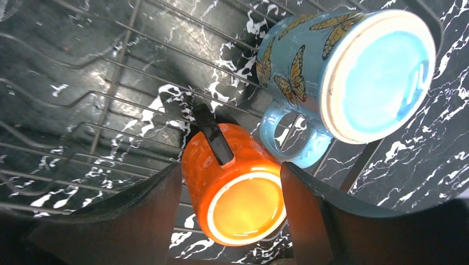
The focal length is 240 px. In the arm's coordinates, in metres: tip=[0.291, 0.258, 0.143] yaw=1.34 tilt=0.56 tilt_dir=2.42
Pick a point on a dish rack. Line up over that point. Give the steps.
Dish rack: at (31, 183)
Going straight down, the gripper lands at: (210, 141)
Error right in the image ≈ -0.169 m
Error up in the image ≈ -0.065 m
Image right, in the arm's axes = (cos(yaw), sin(yaw)) = (cos(1.34), sin(1.34)) = (0.229, 0.973)
Image up, in the arm's axes = (-sin(yaw), cos(yaw)) = (-0.973, 0.229)
Move = error right × image right + error up × image up = -0.169 × (0.229, 0.973) + (-0.065) × (-0.973, 0.229) = (0.025, -0.179) m
Target = tip + move = (0.291, 0.258) + (0.025, -0.179) = (0.316, 0.079) m
Distance to move = √(0.025² + (-0.179)²) = 0.181 m
Lined up already (within 0.02 m)? 0.181 ≥ 0.02, so no
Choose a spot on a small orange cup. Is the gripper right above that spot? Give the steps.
Small orange cup: at (230, 168)
Going straight down, the gripper lands at: (210, 141)
Error right in the image ≈ 0.012 m
Error up in the image ≈ -0.018 m
Image right, in the arm's axes = (cos(yaw), sin(yaw)) = (cos(1.34), sin(1.34)) = (0.229, 0.973)
Image up, in the arm's axes = (-sin(yaw), cos(yaw)) = (-0.973, 0.229)
Move = error right × image right + error up × image up = 0.012 × (0.229, 0.973) + (-0.018) × (-0.973, 0.229) = (0.020, 0.008) m
Target = tip + move = (0.291, 0.258) + (0.020, 0.008) = (0.311, 0.266) m
Distance to move = √(0.020² + 0.008²) = 0.022 m
Lined up (within 0.02 m)? 0.022 ≥ 0.02, so no
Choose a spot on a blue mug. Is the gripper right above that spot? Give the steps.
Blue mug: at (345, 63)
Going straight down, the gripper lands at: (210, 141)
Error right in the image ≈ 0.068 m
Error up in the image ≈ 0.060 m
Image right, in the arm's axes = (cos(yaw), sin(yaw)) = (cos(1.34), sin(1.34)) = (0.229, 0.973)
Image up, in the arm's axes = (-sin(yaw), cos(yaw)) = (-0.973, 0.229)
Move = error right × image right + error up × image up = 0.068 × (0.229, 0.973) + 0.060 × (-0.973, 0.229) = (-0.043, 0.080) m
Target = tip + move = (0.291, 0.258) + (-0.043, 0.080) = (0.248, 0.338) m
Distance to move = √((-0.043)² + 0.080²) = 0.091 m
Lined up (within 0.02 m)? 0.091 ≥ 0.02, so no
